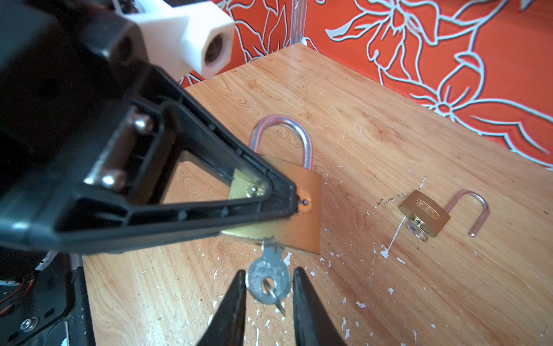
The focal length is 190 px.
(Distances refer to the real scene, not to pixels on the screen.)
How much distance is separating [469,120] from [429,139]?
0.130m

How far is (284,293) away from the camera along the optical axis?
3.44 inches

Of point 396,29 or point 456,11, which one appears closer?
point 456,11

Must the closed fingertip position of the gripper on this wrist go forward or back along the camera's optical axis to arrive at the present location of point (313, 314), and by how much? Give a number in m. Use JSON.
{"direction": "back", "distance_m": 0.029}

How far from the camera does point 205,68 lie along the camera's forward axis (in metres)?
0.128

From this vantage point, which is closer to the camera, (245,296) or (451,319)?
(245,296)

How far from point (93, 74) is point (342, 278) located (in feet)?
0.987

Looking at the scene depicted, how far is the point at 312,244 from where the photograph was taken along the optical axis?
92 millimetres

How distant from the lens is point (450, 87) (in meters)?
0.442

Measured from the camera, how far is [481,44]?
0.377 meters

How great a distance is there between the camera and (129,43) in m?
0.065

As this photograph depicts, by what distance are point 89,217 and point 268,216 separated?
60 millimetres

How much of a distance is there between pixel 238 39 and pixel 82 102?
64.0 centimetres

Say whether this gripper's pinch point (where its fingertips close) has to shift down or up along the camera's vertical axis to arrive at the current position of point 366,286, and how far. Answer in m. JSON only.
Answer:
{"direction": "down", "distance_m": 0.097}

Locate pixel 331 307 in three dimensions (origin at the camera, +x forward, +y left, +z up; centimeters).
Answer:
(24.1, -7.7, -16.4)

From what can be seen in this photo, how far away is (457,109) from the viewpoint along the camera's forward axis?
44.8 centimetres

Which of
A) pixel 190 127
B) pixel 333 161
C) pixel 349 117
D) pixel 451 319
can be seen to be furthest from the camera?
pixel 349 117

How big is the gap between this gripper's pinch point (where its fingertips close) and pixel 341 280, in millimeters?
211

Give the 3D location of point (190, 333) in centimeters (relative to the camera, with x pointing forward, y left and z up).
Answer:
(22.8, 9.3, -18.3)

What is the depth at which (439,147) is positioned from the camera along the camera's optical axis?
1.290ft

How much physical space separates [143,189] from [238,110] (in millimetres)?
420

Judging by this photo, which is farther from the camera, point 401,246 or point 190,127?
point 401,246

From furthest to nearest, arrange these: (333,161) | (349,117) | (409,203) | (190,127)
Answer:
(349,117) > (333,161) > (409,203) > (190,127)

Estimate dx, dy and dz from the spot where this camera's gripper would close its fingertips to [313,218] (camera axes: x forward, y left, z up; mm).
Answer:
(2, -23, 26)

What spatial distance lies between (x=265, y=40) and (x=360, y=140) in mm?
477

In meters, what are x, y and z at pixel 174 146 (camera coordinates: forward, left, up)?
(0.096, 0.047, 0.010)

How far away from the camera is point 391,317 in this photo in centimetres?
23.5
